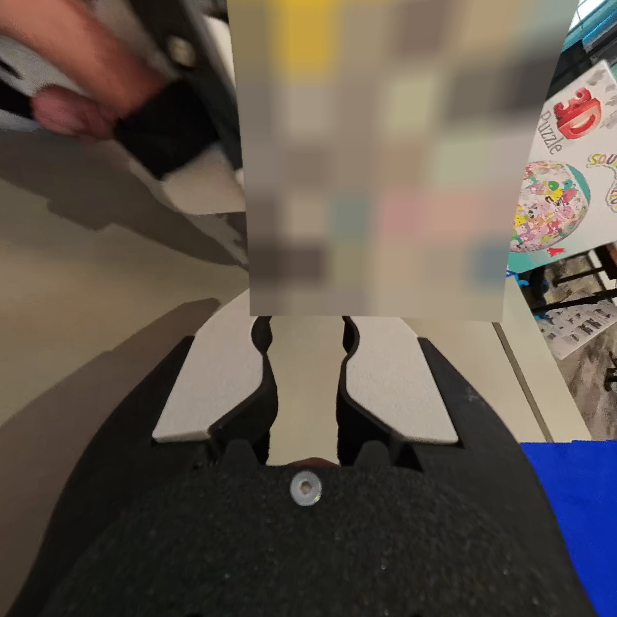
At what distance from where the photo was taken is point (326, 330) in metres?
0.212

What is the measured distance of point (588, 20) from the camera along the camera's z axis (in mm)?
3678

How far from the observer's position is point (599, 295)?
1318mm

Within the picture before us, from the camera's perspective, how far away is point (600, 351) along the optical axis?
3311 millimetres

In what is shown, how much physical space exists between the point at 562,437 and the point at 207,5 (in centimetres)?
59.1

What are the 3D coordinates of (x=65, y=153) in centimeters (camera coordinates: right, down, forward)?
(-13.8, -8.8, 14.7)

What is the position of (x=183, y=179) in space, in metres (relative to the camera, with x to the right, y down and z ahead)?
(-0.056, -0.058, 0.117)

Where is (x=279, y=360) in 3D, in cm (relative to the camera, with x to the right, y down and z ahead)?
(-2.0, 3.7, 18.2)

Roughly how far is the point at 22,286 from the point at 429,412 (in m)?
0.178

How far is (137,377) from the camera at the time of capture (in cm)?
13.5

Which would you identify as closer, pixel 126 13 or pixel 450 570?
pixel 450 570

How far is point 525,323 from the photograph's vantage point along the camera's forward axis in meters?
0.451

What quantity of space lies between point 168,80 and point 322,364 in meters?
0.175

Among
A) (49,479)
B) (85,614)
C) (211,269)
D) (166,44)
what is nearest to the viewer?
(85,614)

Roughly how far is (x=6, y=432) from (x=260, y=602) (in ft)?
0.445

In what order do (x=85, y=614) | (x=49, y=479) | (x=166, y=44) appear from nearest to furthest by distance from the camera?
(x=85, y=614)
(x=166, y=44)
(x=49, y=479)

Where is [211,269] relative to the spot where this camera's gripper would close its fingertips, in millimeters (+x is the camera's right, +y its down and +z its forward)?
(-65, -16, 32)

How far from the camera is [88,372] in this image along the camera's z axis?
125mm

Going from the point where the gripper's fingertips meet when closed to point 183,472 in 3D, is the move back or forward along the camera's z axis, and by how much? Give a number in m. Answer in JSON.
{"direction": "back", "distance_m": 0.089}

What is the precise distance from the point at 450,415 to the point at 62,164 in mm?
220

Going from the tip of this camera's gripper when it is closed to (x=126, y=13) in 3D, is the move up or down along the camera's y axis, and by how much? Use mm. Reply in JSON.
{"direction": "up", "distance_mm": 86}

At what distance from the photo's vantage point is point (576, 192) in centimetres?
32.3

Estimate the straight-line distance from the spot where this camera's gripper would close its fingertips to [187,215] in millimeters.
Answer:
104

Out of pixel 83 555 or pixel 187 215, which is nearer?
pixel 83 555

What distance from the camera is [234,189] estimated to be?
0.391ft

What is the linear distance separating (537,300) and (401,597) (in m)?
2.348

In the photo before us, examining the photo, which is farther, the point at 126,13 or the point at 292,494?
the point at 126,13
